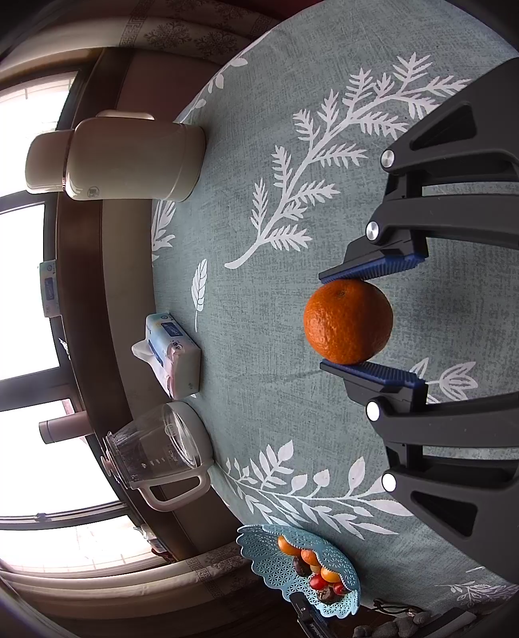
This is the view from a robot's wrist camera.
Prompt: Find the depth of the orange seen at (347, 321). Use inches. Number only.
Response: 3.6

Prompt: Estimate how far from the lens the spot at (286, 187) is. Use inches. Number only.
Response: 6.9

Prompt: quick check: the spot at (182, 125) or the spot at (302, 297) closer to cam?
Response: spot at (302, 297)

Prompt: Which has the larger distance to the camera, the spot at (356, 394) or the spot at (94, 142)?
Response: spot at (94, 142)

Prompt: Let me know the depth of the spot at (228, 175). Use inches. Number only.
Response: 9.0

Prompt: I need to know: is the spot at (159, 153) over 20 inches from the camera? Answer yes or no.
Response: no

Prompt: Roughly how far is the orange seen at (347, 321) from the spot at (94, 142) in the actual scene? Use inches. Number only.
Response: 12.7

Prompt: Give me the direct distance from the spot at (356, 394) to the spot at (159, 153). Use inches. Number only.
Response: 12.9

